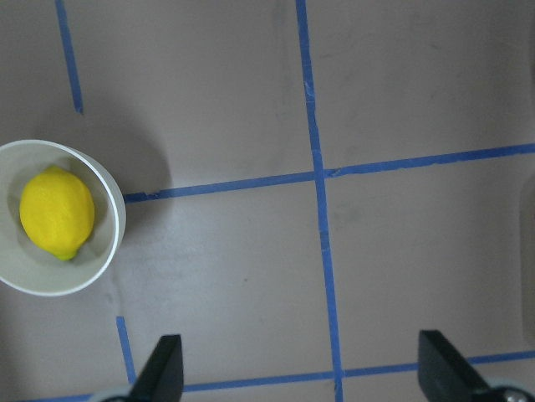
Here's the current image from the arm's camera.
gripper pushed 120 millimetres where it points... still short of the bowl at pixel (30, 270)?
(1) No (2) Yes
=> 2
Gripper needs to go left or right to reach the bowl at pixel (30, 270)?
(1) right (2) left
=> 2
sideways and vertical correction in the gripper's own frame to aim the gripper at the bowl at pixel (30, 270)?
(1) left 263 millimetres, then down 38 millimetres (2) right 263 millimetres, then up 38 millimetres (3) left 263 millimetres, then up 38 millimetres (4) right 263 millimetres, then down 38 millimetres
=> 1
